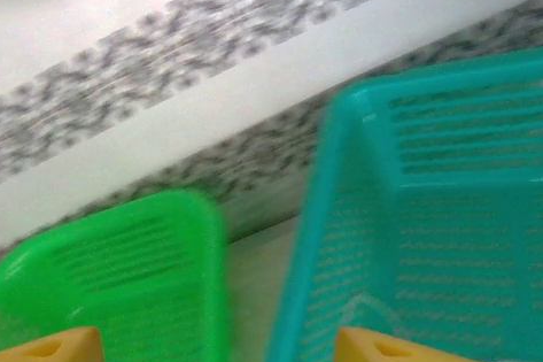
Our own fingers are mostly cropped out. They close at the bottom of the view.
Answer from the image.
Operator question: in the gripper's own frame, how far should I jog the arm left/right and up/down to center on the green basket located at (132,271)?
The sideways and vertical offset from the gripper's axis to the green basket located at (132,271) is 0.085 meters to the left and 0.213 meters down.

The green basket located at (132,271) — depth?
From the viewpoint of this photo, the green basket located at (132,271) is 0.462 meters away.

